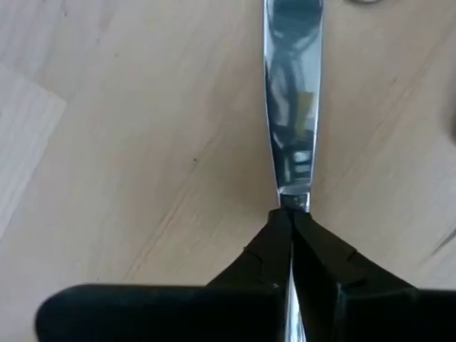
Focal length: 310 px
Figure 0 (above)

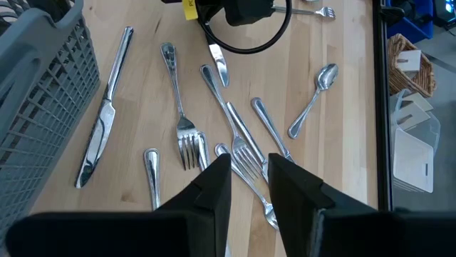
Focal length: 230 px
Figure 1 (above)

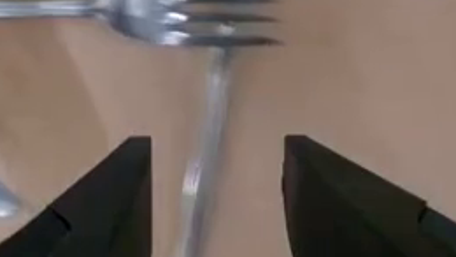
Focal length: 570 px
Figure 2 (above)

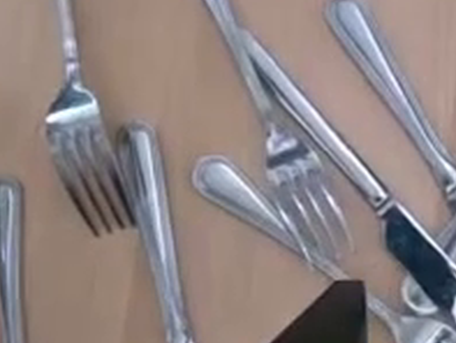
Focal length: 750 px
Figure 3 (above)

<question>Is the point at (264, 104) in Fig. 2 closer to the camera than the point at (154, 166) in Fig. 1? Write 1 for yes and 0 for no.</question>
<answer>1</answer>
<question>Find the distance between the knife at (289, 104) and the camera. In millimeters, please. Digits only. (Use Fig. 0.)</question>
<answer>97</answer>
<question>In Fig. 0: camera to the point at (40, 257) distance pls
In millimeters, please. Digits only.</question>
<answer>117</answer>
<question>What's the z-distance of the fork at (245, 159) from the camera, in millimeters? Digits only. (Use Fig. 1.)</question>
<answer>364</answer>
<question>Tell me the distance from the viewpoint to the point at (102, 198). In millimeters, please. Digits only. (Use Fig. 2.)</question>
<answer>79</answer>
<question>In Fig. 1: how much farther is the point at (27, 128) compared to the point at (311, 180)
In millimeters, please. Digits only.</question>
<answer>83</answer>
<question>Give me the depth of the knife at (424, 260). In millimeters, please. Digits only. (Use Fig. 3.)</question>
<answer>349</answer>
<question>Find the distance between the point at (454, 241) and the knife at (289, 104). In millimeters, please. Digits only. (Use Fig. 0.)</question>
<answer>81</answer>
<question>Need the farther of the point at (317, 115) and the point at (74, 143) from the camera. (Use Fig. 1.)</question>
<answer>point at (317, 115)</answer>
